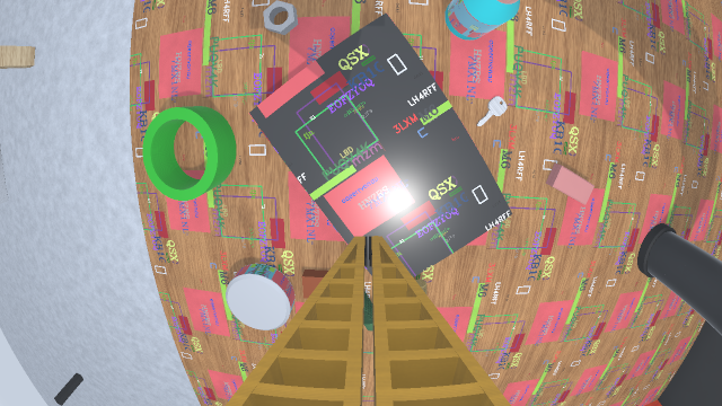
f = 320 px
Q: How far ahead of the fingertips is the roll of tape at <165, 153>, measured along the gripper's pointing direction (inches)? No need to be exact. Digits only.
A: 8
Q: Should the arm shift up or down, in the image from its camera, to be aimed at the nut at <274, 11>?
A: up
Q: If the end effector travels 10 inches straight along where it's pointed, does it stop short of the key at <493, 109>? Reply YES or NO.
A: NO
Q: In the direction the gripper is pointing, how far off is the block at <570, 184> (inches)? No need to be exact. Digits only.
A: 8
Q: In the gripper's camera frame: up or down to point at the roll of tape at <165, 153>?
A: up
